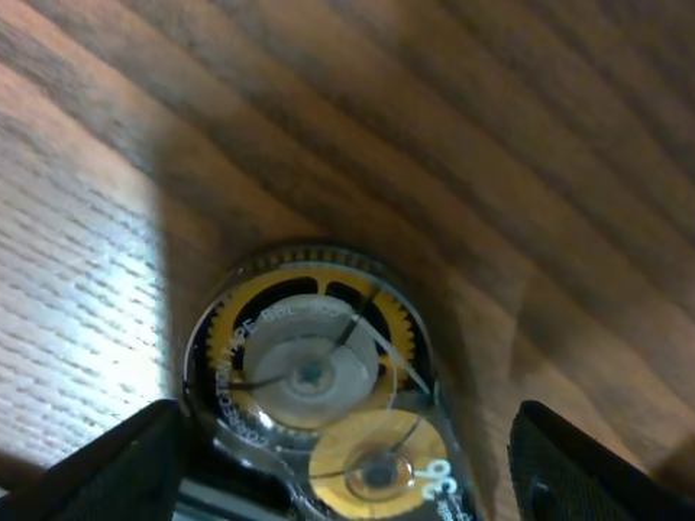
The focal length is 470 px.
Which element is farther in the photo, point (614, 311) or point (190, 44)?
point (614, 311)

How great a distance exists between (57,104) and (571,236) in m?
0.102

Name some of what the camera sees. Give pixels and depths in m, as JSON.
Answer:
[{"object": "gold-geared tape dispenser", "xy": [310, 384], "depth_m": 0.090}]

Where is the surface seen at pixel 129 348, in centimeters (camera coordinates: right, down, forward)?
(-4.6, 1.9, 9.9)

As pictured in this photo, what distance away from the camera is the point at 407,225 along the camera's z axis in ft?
0.309

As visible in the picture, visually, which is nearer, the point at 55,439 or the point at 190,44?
the point at 190,44

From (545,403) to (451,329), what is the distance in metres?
0.031

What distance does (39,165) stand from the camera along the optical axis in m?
0.087

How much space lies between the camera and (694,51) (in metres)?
0.087

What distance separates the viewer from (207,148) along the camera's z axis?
0.087 m

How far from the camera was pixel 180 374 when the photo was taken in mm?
102

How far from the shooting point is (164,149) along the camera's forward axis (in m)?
0.087

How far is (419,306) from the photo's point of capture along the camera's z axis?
0.100m

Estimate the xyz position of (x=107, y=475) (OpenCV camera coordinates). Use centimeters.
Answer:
(-3.5, 3.1, 6.7)

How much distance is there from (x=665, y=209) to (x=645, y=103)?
0.022 metres

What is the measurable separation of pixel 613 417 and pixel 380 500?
0.060 metres

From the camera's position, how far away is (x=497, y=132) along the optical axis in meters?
0.090
